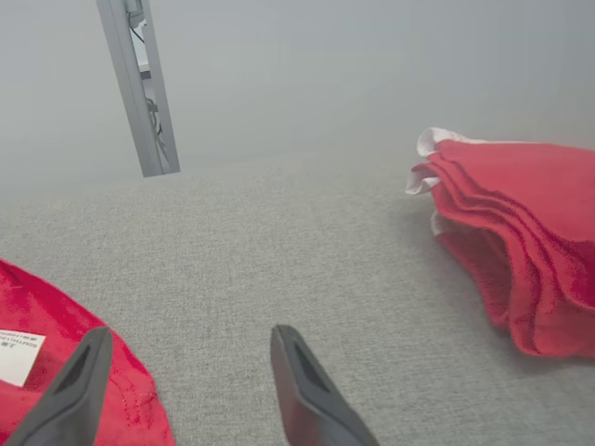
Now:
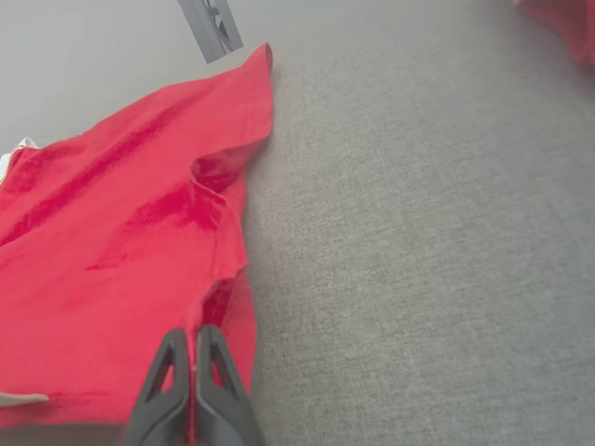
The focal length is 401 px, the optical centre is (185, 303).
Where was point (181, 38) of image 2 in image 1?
[120, 139]
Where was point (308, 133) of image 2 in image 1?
[230, 313]
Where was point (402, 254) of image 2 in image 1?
out of view
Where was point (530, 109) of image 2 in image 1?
[448, 361]
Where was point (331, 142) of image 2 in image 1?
[253, 333]
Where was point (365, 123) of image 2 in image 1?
[289, 322]
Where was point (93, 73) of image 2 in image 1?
[21, 143]
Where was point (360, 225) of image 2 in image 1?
out of view
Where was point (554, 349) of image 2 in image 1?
out of view
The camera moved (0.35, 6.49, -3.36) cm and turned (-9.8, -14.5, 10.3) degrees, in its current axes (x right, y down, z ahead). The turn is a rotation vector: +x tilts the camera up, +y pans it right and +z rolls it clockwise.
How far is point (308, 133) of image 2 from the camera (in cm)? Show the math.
In image 1: (230, 313)
Lens distortion: small
Corrected for the turn = (230, 313) rotated by (9.8, 14.5, -10.3) degrees = (334, 224)
Parallax in y = 224 - 133 = 91 px
Pixels from centre = 224 - 303 = -79 px
Depth = (focal length · move down - pixels from centre · move ahead) / parallax = (401 · 6.49 - (-79) · (-3.36)) / 91 = (2602.49 - 265.44) / 91 = 2337.05 / 91 = 25.7 cm
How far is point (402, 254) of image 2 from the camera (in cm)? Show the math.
In image 1: out of view, so can't triangulate
Estimated depth ≈ 17.3 cm
